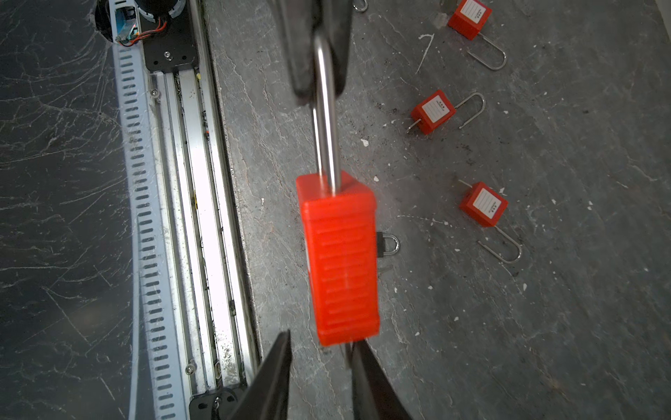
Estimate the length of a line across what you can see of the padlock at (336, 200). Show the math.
Physical span ≈ 8.3 cm
Edges: (314, 37), (356, 340)
Span in pixels = √((356 - 314)² + (340 - 37)²) = 306 px
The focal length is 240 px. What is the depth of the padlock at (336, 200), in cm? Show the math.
Distance from the camera = focal length × physical span / span in pixels = 240 × 8.3 / 306 = 6.5 cm
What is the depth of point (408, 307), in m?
0.316
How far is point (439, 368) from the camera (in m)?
0.308
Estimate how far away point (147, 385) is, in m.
0.294
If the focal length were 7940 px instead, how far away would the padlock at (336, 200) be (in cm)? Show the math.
Distance from the camera = focal length × physical span / span in pixels = 7940 × 8.3 / 306 = 215.4 cm
